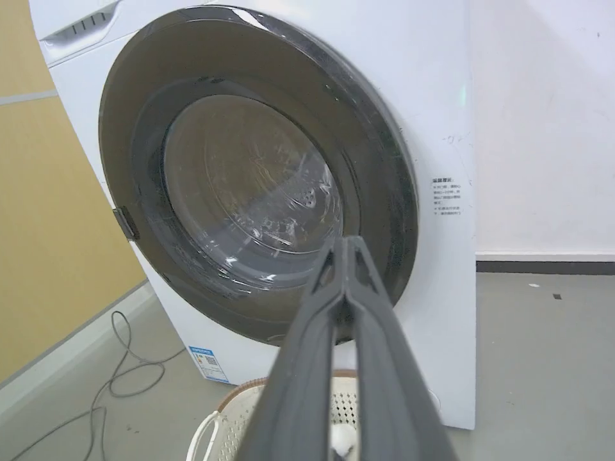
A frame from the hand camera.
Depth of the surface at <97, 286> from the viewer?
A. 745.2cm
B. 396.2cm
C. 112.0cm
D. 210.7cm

C. 112.0cm

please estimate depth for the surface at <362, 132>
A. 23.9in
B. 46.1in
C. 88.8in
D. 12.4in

D. 12.4in

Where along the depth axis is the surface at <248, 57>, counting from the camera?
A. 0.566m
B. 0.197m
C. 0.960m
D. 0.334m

D. 0.334m

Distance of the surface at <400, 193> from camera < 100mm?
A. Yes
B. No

B. No

